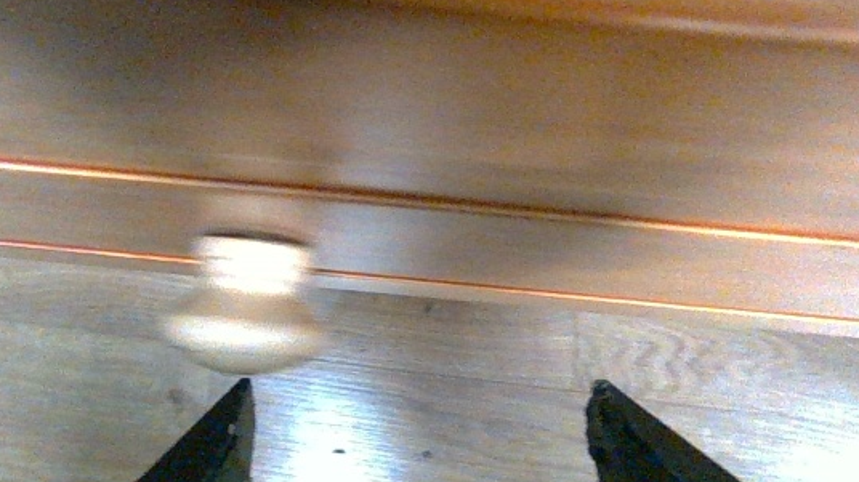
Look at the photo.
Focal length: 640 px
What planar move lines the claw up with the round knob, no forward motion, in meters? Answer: left 0.024, up 0.016
